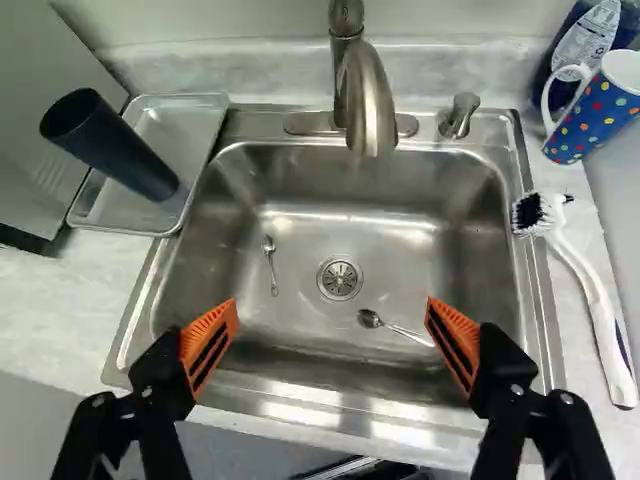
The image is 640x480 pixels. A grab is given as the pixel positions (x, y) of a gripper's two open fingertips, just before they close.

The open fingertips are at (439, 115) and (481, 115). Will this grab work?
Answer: Yes

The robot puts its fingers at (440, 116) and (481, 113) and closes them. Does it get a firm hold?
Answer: Yes

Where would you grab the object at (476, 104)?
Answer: [[442, 110], [478, 121]]

